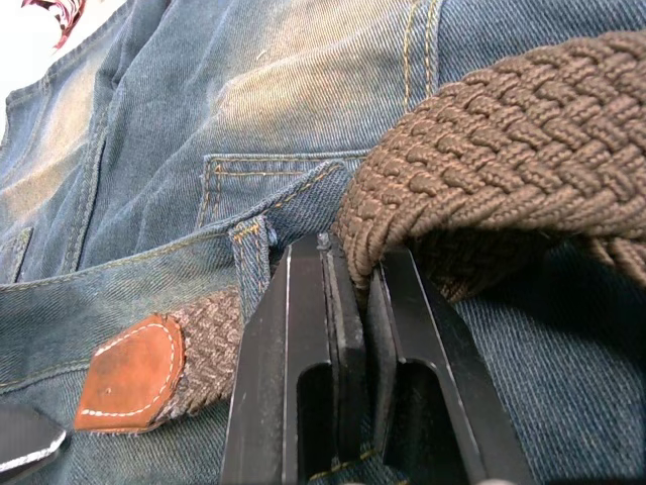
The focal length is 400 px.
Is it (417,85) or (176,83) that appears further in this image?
(176,83)

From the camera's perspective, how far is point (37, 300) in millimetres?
151

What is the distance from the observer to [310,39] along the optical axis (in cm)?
15.2

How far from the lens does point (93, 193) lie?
0.208m

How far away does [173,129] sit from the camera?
0.184m

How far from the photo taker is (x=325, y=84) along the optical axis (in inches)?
5.02

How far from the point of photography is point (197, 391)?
0.313ft

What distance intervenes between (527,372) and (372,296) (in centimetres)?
3.7

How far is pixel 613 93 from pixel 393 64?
0.213ft

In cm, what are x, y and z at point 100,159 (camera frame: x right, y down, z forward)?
(-11.9, -4.2, 21.3)

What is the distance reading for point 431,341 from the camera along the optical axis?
0.198ft

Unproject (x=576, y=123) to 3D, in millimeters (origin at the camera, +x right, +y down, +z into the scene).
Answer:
(40, -17, 61)

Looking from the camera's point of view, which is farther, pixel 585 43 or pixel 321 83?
pixel 321 83

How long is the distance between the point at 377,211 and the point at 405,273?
0.040ft

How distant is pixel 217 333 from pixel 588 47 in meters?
0.097

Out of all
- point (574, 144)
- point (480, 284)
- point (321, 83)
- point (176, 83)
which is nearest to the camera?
point (574, 144)

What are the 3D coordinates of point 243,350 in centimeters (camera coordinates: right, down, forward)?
(-1.2, 1.8, 6.4)

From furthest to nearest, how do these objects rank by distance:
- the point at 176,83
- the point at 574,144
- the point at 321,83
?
the point at 176,83
the point at 321,83
the point at 574,144

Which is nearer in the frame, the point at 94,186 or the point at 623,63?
the point at 623,63

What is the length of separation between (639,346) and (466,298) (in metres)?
0.031

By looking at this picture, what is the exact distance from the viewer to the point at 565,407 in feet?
0.242

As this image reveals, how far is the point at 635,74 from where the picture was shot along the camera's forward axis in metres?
0.060
